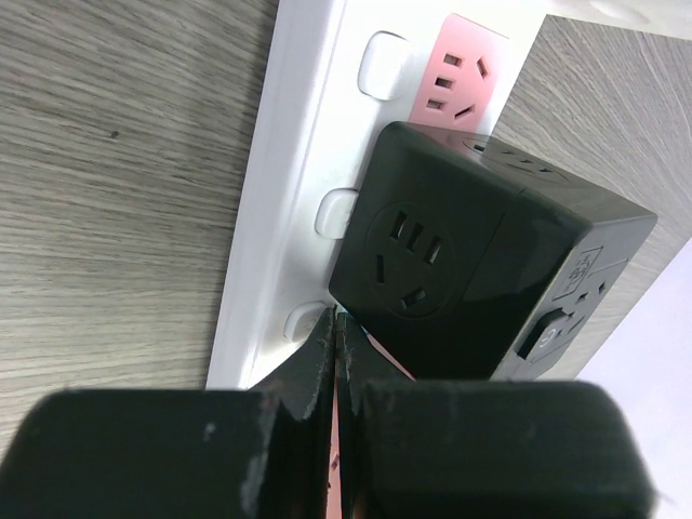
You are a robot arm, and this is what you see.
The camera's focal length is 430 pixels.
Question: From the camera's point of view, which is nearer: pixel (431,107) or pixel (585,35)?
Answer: pixel (431,107)

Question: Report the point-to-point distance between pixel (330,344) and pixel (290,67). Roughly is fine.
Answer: 69 millimetres

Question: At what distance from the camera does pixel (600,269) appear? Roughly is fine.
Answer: 105 millimetres

